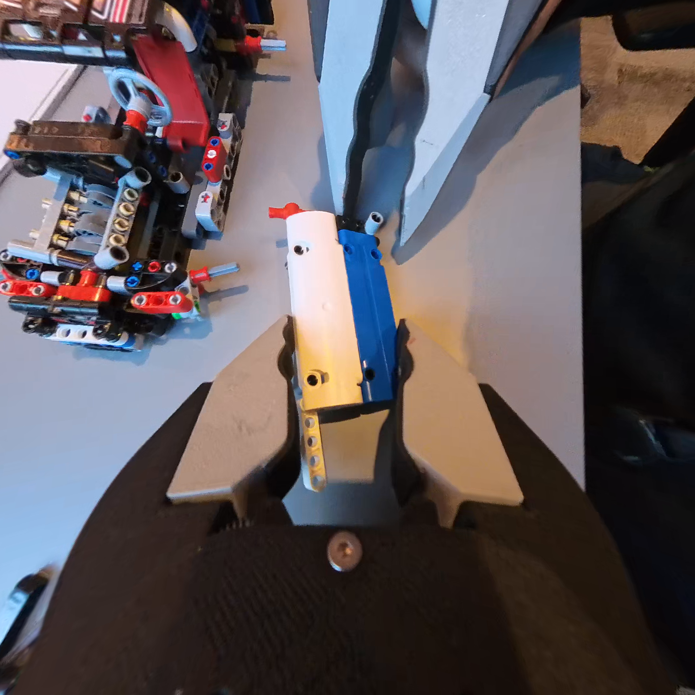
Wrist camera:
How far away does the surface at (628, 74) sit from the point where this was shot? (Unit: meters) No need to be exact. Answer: The surface at (628, 74) sits 1.06 meters from the camera.
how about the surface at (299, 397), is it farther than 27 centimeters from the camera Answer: No
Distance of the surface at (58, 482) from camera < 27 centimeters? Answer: Yes
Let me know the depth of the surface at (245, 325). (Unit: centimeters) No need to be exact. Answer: Measured from the camera, the surface at (245, 325) is 16 centimeters away.
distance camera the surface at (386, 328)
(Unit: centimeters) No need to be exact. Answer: The surface at (386, 328) lies at roughly 14 centimeters from the camera.
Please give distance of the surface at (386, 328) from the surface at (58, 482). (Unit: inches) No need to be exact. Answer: The surface at (386, 328) and the surface at (58, 482) sit about 7 inches from each other.
